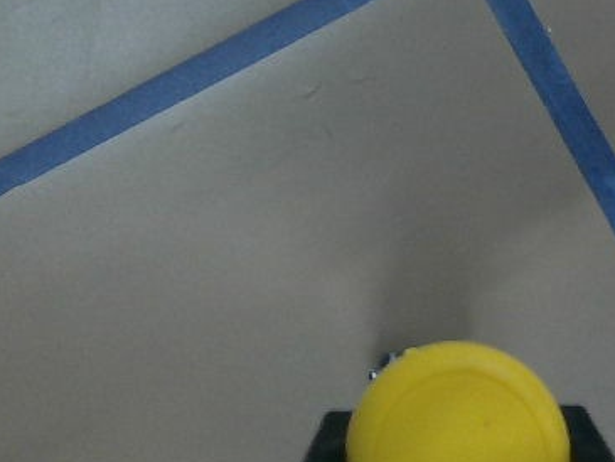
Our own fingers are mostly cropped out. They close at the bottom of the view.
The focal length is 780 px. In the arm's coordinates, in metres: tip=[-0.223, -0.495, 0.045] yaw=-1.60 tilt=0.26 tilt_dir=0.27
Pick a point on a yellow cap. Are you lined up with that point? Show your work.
Yellow cap: pixel (459, 435)
Going straight down, the gripper lands at: (450, 456)
Gap right in the image ~ 0.003 m
Gap up in the image ~ 0.008 m
Image right, in the arm's axes = (cos(yaw), sin(yaw)) = (cos(-1.60), sin(-1.60)) = (-0.029, -1.000)
Image up, in the arm's axes = (-sin(yaw), cos(yaw)) = (1.000, -0.029)
Move = gap right * image right + gap up * image up = 0.003 * (-0.029, -1.000) + 0.008 * (1.000, -0.029) = (0.008, -0.003) m
Target = tip + move = (-0.223, -0.495) + (0.008, -0.003) = (-0.215, -0.498) m
Distance to move = sqrt(0.008**2 + (-0.003)**2) = 0.009 m
Lined up (within 0.02 m)? 0.009 < 0.02, so yes
